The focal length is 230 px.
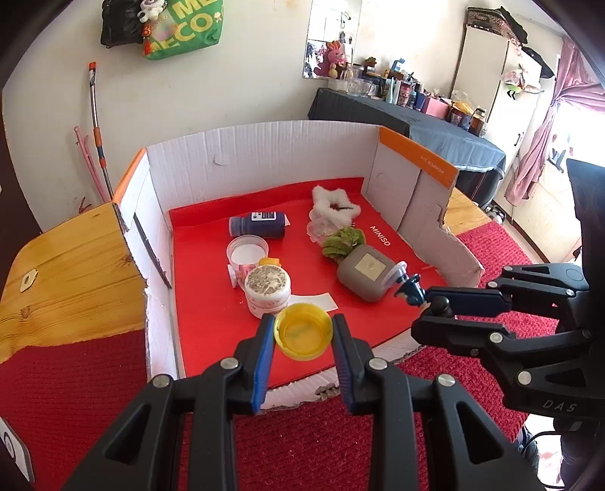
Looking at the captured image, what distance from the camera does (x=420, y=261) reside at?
23.9 cm

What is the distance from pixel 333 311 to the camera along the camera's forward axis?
0.194 metres

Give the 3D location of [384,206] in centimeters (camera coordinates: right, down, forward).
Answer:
(10.9, -7.4, 29.1)

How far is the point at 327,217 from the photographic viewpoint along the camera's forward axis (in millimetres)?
254

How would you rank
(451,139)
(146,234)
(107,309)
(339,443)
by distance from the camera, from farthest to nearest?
(451,139), (107,309), (146,234), (339,443)

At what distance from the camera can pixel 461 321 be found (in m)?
0.095

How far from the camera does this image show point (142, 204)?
15.4 centimetres

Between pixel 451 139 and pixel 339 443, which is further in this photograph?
pixel 451 139

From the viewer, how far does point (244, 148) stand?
0.221 m

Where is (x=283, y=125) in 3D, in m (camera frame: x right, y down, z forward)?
(-0.022, -0.148, 0.219)

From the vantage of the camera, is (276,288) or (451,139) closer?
(276,288)

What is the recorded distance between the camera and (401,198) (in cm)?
26.0

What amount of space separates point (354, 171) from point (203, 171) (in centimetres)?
19.3

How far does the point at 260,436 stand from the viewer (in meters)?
0.125

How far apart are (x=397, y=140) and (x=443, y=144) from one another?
0.804 metres

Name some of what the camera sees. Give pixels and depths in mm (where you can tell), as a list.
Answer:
- red mat (321, 446): 124 mm
- wooden table (68, 272)
- clear round lid (248, 251)
- white fluffy star (335, 202): 282 mm
- yellow duck (269, 262)
- cream jar (267, 289): 166 mm

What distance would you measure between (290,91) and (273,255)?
3.880 ft

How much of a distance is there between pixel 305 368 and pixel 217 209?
196mm
